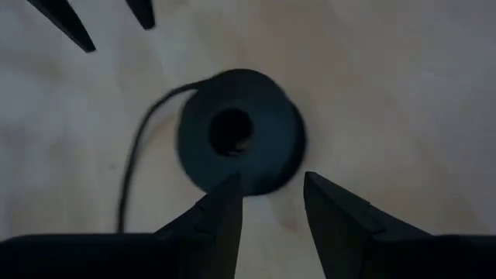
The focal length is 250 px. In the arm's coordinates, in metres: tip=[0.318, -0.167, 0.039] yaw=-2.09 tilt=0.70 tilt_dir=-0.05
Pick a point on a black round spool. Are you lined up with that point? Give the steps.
Black round spool: pixel (242, 131)
Spot straight below the gripper: (292, 189)
Gap right in the image: about -0.023 m
Gap up in the image: about 0.032 m
Image right, in the arm's axes = (cos(yaw), sin(yaw)) = (cos(-2.09), sin(-2.09)) = (-0.496, -0.868)
Image up, in the arm's axes = (-sin(yaw), cos(yaw)) = (0.868, -0.496)
Move = gap right * image right + gap up * image up = -0.023 * (-0.496, -0.868) + 0.032 * (0.868, -0.496) = (0.039, 0.004) m
Target = tip + move = (0.318, -0.167) + (0.039, 0.004) = (0.357, -0.163) m
Length of the move = sqrt(0.039^2 + 0.004^2) = 0.039 m
Lined up (within 0.02 m)? 0.039 >= 0.02, so no
